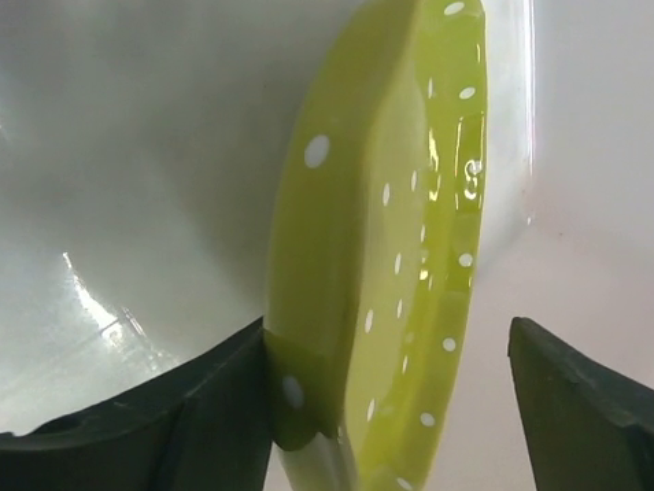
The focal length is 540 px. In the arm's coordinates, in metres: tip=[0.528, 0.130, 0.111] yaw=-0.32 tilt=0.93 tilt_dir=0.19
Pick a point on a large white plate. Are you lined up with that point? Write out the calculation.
Large white plate: pixel (147, 58)
Spot straight below the gripper: (229, 243)
Gap right in the image ≈ -0.018 m
Gap up in the image ≈ 0.066 m
Image right, in the arm's axes = (cos(yaw), sin(yaw)) = (cos(-0.32), sin(-0.32)) = (0.949, -0.315)
Image up, in the arm's axes = (-sin(yaw), cos(yaw)) = (0.315, 0.949)
Move = gap right × image right + gap up × image up = -0.018 × (0.949, -0.315) + 0.066 × (0.315, 0.949) = (0.004, 0.068) m
Target = tip + move = (0.528, 0.130) + (0.004, 0.068) = (0.532, 0.198) m
Distance to move = √(0.004² + 0.068²) = 0.068 m
Lined up (within 0.02 m)? 0.068 ≥ 0.02, so no
